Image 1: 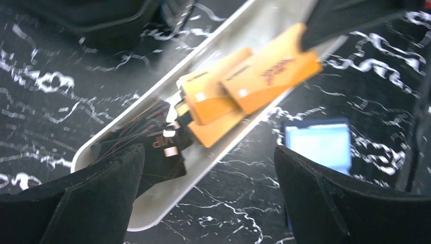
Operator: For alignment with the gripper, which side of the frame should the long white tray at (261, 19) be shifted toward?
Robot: left
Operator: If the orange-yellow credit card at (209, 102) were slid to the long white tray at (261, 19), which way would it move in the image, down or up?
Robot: up
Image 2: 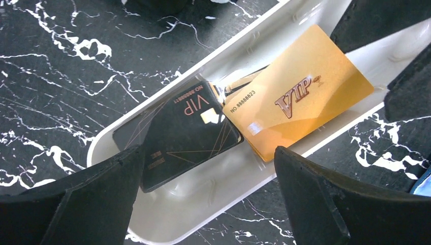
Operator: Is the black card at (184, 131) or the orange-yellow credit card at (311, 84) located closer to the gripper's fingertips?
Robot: the black card
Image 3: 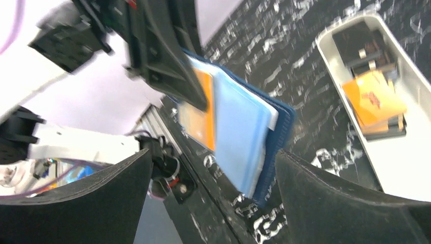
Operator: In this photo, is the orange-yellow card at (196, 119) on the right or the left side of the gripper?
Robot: left
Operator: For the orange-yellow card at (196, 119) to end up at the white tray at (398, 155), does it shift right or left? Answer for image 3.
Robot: right
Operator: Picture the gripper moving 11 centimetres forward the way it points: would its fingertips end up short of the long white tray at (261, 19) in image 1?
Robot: yes
